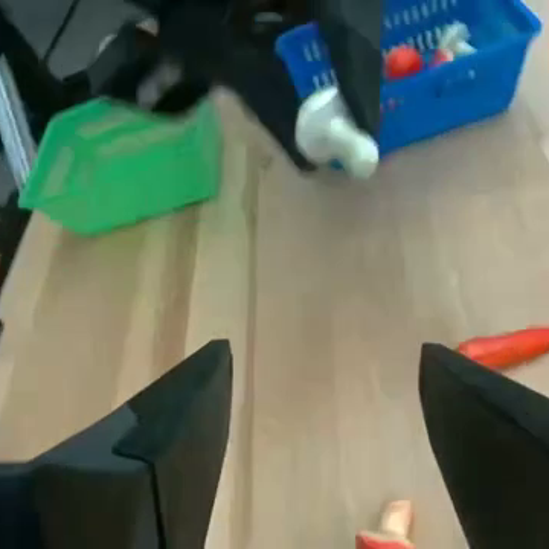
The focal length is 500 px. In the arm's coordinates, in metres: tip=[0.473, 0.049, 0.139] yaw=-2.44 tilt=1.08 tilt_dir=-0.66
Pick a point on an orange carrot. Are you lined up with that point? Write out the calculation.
Orange carrot: at (514, 346)
Going straight down, the gripper lands at: (428, 514)
Gap right in the picture ≈ 0.053 m
Gap up in the picture ≈ 0.065 m
Picture right, in the arm's axes = (cos(yaw), sin(yaw)) = (cos(-2.44), sin(-2.44)) = (-0.764, -0.645)
Picture up, in the arm's axes = (-sin(yaw), cos(yaw)) = (0.645, -0.764)
Move = gap right × picture right + gap up × picture up = 0.053 × (-0.764, -0.645) + 0.065 × (0.645, -0.764) = (0.001, -0.084) m
Goal = tip + move = (0.473, 0.049) + (0.001, -0.084) = (0.474, -0.035) m
Length of the move = √(0.001² + (-0.084)²) = 0.084 m
Lined up (within 0.02 m)? 0.084 ≥ 0.02, so no
